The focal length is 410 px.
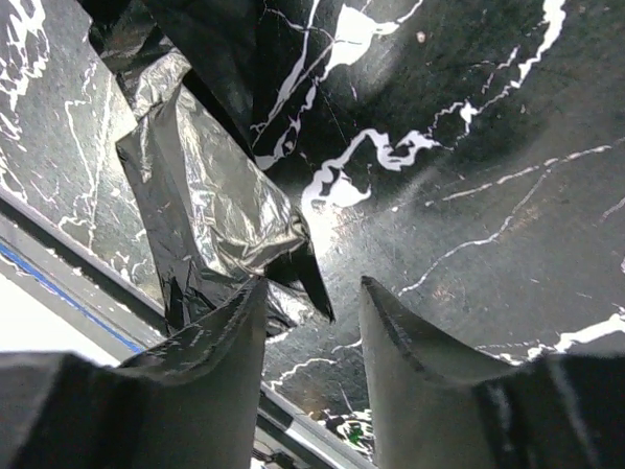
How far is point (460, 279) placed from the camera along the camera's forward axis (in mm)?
175

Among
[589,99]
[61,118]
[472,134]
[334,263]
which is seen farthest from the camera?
[61,118]

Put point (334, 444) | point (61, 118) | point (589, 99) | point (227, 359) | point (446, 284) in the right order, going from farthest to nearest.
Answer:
point (334, 444) > point (61, 118) > point (446, 284) > point (589, 99) > point (227, 359)

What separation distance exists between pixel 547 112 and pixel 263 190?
0.096 meters

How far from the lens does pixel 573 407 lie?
32 millimetres

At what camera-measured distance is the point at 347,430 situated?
30.9 centimetres

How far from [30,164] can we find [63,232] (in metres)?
0.060

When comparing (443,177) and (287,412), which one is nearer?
(443,177)

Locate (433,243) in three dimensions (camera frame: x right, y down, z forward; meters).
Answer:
(0.050, 0.004, 0.170)

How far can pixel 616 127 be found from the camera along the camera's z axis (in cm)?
11.6

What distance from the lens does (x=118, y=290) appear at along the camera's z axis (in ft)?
1.155

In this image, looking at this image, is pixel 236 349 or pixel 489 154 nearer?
pixel 236 349

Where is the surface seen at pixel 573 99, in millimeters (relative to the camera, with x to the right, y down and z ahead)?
(76, -39, 117)

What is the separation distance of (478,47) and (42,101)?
22.9 cm

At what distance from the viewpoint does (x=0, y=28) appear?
208 mm

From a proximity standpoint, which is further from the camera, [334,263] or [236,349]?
[334,263]

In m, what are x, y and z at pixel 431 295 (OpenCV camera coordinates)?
(0.055, 0.028, 0.187)

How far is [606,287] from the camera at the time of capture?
5.80 inches

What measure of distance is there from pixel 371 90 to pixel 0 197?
1.100 feet

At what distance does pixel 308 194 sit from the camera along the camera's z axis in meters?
0.183

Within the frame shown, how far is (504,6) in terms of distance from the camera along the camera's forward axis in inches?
4.38

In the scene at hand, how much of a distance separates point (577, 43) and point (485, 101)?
1.09 inches

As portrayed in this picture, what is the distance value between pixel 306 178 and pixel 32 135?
0.190m
